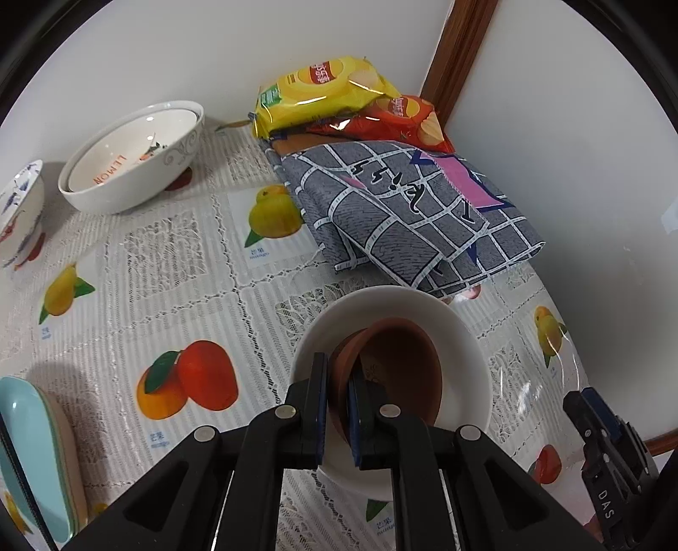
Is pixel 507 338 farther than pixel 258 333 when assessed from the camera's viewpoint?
Yes

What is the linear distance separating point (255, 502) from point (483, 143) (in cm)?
57.2

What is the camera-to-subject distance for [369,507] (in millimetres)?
138

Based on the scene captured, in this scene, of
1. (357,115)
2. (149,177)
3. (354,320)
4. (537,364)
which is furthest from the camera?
(357,115)

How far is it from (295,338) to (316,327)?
60mm

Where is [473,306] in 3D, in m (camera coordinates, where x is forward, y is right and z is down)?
(0.233, 0.137, 0.011)

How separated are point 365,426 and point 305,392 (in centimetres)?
2.8

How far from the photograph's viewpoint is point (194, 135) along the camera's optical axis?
0.200 metres

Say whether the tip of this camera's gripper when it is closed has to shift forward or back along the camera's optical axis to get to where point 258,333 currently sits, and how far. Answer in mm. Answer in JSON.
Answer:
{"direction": "forward", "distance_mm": 55}

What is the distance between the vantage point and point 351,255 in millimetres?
206

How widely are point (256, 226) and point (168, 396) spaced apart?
0.164 metres

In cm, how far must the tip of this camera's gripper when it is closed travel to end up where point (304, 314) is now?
7.6

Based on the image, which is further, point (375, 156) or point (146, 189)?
point (375, 156)

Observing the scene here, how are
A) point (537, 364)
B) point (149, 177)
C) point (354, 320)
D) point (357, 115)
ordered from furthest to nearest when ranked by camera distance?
point (357, 115) → point (537, 364) → point (149, 177) → point (354, 320)

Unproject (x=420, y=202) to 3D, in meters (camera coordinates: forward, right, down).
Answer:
(0.247, 0.089, -0.096)

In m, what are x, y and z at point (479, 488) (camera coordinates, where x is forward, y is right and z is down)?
(0.041, 0.033, 0.044)

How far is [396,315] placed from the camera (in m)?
0.162

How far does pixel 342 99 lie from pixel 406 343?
11.21 inches

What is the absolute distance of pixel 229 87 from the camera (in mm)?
273

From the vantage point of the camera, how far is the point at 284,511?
0.128 metres

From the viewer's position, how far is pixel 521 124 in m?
0.292

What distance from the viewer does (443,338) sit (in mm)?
159

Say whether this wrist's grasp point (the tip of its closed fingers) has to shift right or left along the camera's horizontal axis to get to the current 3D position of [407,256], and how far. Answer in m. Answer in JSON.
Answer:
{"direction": "right", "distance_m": 0.046}

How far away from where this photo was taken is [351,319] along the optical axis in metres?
0.150

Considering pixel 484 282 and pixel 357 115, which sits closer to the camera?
pixel 484 282

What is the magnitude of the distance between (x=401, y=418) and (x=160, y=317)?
19.1 cm

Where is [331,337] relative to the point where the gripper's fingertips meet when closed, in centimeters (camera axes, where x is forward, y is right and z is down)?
(1.2, -0.2, -1.2)
